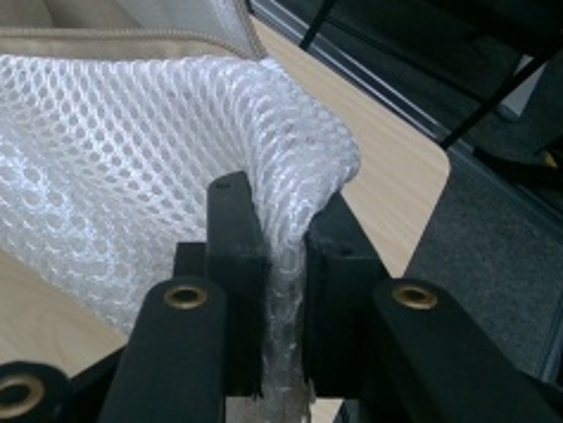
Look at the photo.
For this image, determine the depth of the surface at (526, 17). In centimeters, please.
Roughly 101 centimeters.
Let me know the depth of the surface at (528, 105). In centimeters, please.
153 centimeters from the camera.
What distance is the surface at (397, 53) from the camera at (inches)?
Depth: 57 inches.
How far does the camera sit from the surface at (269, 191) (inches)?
The camera is 4 inches from the surface at (269, 191).
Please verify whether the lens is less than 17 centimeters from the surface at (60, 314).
No
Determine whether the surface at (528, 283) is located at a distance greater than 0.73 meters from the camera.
Yes
